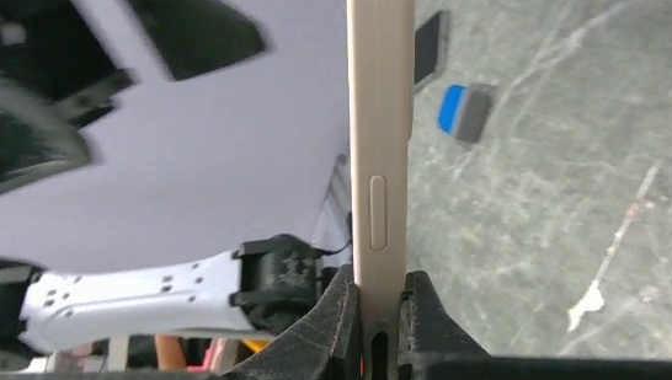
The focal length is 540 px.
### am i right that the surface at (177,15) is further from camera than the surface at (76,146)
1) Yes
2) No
1

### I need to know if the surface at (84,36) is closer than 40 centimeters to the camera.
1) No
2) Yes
2

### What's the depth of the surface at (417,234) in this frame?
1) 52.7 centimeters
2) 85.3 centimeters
1

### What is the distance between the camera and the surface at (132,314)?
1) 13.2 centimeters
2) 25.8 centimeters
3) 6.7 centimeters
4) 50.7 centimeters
4

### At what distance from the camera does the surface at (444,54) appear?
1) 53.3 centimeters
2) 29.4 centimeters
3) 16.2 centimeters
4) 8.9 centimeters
1

